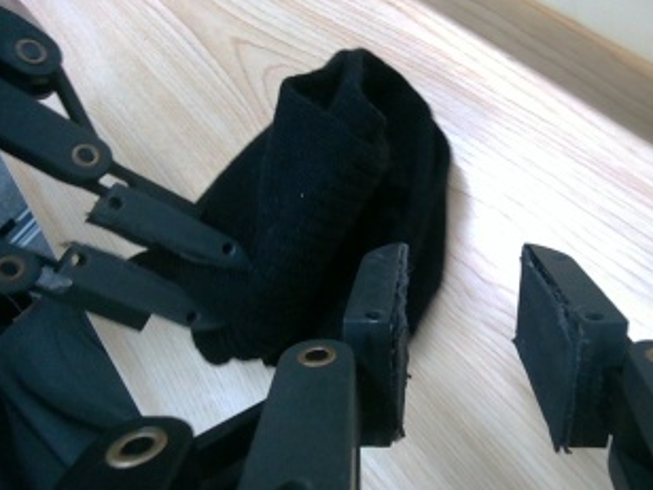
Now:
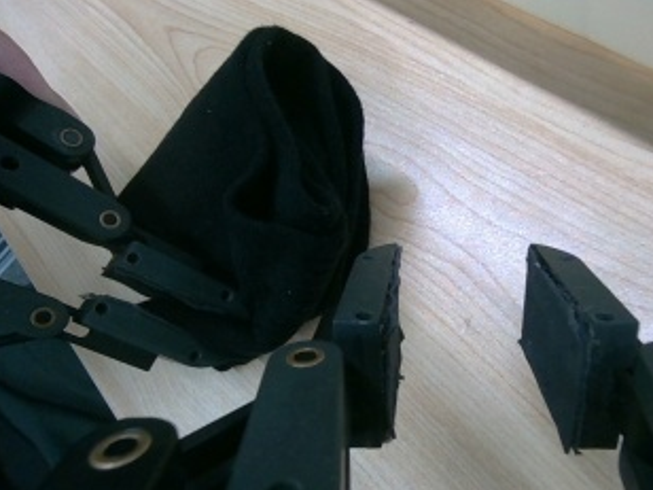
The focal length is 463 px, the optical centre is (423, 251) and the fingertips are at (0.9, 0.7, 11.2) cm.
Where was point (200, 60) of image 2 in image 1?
[270, 78]
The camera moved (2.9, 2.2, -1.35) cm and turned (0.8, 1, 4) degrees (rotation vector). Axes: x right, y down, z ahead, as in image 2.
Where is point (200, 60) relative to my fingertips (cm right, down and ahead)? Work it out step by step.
Same point in image 1: (270, 78)
Lens distortion: small
With the camera's turn undone = (270, 78) rotated by (-0.8, -1, -4) degrees = (250, 96)
Disparity in x = 250 - 200 = 50 px
Pixels from centre = 250 - 423 = -173 px
Depth = (focal length * move right - pixels from centre * move ahead) / disparity = (463 * 2.9 - (-173) * (-1.35)) / 50 = (1342.7 - 233.55) / 50 = 1109.15 / 50 = 22.2 cm
Right of the camera: about -10.8 cm
Down from the camera: about -9.3 cm
From the fingertips = (right, down, depth) - fingertips = (-10.8, -9.3, 22.2) - (0.9, 0.7, 11.2) = (-11.7, -10.0, 11.0) cm
Would closing now pinch that exact spot? no
